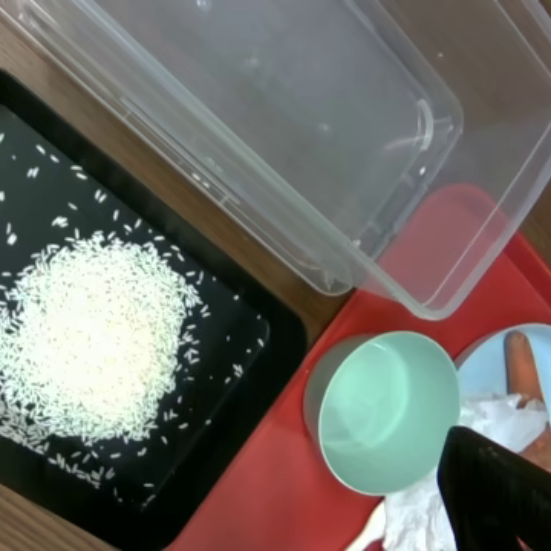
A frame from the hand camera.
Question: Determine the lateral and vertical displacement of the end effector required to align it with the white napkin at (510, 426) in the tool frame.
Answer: Right: 23.3 cm, down: 19.4 cm.

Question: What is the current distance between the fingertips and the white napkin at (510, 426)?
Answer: Approximately 37.3 cm.

